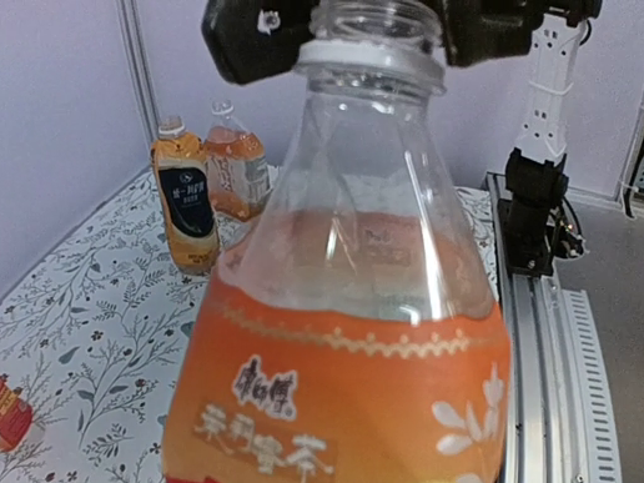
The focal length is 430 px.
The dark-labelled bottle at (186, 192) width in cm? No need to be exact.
approx. 6 cm

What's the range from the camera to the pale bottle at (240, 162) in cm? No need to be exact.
approx. 59 cm

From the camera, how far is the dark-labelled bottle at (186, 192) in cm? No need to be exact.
approx. 50 cm

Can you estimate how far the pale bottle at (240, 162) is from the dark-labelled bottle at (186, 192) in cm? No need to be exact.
approx. 12 cm

